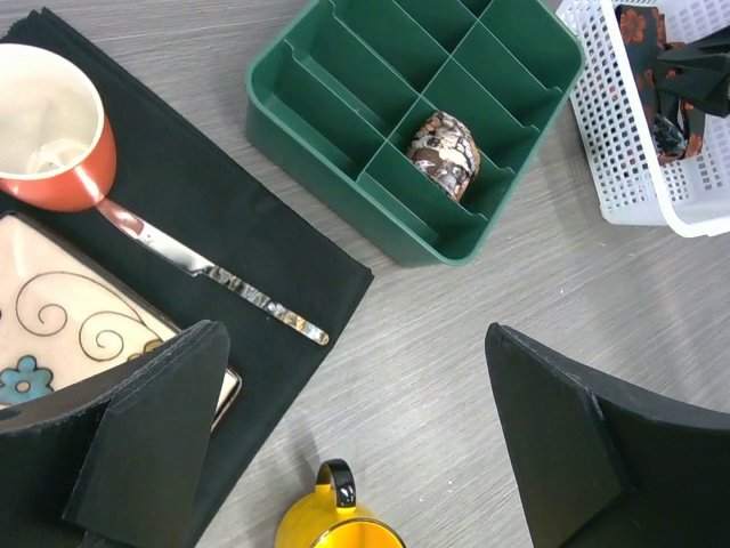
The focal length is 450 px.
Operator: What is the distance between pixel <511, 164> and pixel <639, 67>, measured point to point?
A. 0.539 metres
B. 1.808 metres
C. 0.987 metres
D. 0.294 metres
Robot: D
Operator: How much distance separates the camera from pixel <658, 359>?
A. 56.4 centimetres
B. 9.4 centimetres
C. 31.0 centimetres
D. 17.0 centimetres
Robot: A
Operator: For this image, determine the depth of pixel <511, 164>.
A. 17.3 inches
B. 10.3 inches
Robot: A
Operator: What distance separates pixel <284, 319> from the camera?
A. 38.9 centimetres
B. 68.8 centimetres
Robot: A
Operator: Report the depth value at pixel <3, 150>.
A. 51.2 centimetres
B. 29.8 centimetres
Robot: B
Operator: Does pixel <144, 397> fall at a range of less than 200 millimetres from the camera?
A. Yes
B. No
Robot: A
